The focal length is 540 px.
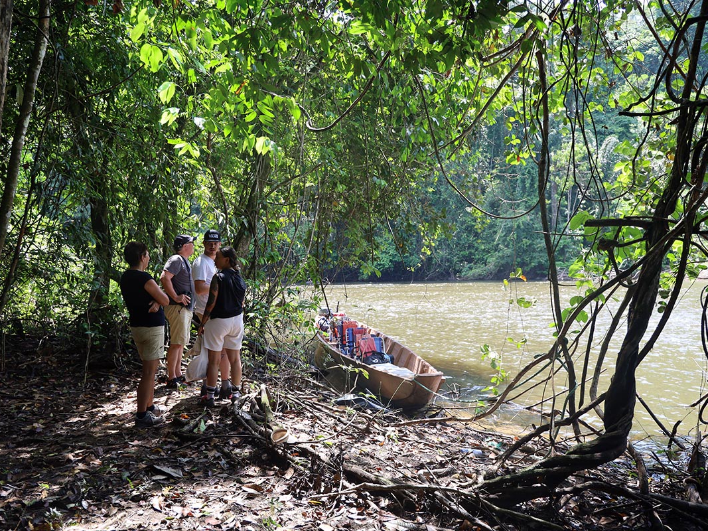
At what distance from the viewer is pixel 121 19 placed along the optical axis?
578 cm

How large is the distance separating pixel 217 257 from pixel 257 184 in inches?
106

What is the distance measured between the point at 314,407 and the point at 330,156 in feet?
10.5

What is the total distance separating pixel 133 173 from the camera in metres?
6.32

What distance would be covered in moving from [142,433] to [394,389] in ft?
17.6

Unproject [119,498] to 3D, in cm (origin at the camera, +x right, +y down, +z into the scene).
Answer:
(-148, 147, 338)

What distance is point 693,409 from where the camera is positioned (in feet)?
29.7

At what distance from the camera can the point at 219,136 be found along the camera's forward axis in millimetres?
7585

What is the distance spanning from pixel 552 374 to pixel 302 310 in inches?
204

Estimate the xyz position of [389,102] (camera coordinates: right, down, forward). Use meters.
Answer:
(0.40, -1.86, 6.17)

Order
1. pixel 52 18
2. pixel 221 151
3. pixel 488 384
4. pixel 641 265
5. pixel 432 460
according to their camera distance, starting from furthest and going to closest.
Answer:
pixel 488 384
pixel 221 151
pixel 52 18
pixel 432 460
pixel 641 265

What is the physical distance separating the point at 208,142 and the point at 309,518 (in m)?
5.44

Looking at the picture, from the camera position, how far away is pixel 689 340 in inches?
576

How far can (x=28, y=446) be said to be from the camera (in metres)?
4.29

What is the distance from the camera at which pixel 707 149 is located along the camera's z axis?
2604 millimetres

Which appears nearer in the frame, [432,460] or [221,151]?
[432,460]

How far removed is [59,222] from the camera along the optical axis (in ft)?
20.2

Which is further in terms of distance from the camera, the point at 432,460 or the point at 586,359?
the point at 432,460

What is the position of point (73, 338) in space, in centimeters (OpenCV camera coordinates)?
(-378, 98, 722)

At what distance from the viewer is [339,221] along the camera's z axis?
8333 millimetres

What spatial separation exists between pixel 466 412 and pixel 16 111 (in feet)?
26.2

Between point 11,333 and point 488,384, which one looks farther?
point 488,384

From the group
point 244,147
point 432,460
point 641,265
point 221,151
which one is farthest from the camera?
point 221,151
